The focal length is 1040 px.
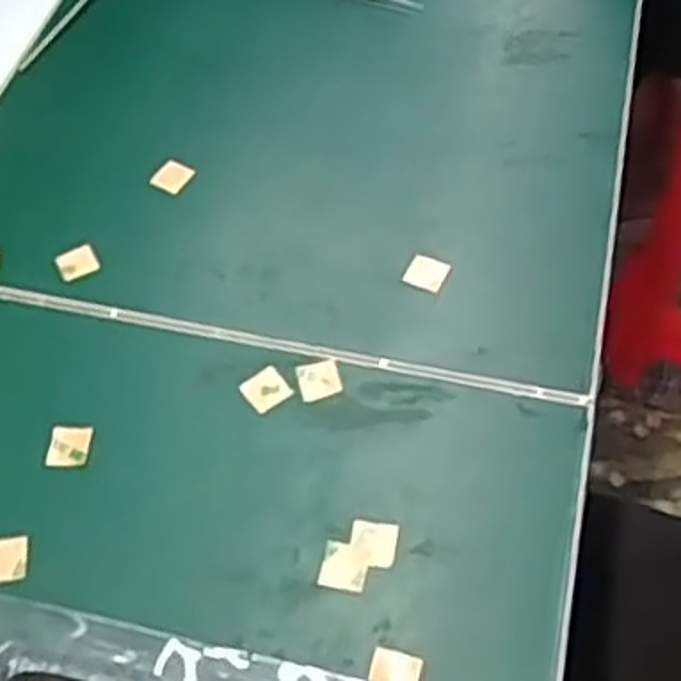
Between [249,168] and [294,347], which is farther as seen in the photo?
[249,168]

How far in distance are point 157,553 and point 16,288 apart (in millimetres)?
135

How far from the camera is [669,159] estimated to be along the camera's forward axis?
42.28 inches

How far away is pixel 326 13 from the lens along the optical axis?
1.696 ft

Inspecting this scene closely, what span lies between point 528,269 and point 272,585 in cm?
16.4

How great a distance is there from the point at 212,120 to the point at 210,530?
20.1cm

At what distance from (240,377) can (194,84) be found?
17.2 centimetres

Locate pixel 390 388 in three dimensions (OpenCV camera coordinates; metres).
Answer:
(0.018, 0.017, 0.389)

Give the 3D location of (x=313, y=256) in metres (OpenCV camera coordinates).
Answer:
(-0.011, -0.035, 0.426)

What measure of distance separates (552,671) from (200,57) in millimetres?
326

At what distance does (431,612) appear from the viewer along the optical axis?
0.343 m

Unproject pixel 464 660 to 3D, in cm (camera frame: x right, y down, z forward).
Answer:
(3.8, 9.9, 33.4)

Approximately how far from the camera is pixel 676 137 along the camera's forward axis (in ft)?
3.404

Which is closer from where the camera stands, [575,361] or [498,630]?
[498,630]

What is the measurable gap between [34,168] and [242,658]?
267 mm

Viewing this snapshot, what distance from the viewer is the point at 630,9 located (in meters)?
0.508

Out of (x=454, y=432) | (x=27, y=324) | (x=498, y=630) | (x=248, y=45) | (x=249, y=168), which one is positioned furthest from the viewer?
(x=248, y=45)

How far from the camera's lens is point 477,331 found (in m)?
0.403

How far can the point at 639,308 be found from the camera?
1104 millimetres

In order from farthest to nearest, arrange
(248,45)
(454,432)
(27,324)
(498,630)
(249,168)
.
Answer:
(248,45), (249,168), (27,324), (454,432), (498,630)

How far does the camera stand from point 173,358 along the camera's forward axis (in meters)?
0.404

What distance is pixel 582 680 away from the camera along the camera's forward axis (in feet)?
1.672

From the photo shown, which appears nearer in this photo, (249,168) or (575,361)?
(575,361)
